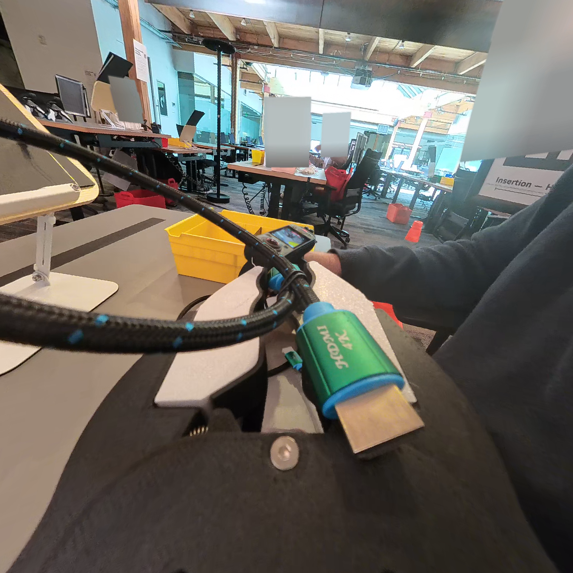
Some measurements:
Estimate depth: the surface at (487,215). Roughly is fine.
about 1.97 m
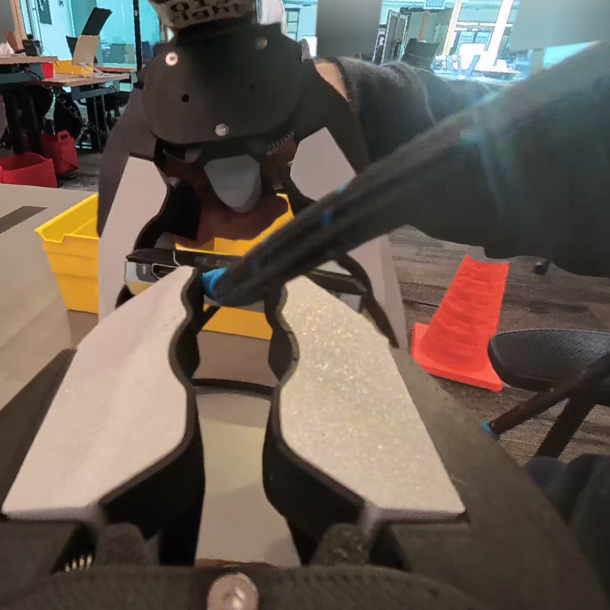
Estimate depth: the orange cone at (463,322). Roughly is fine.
about 1.56 m
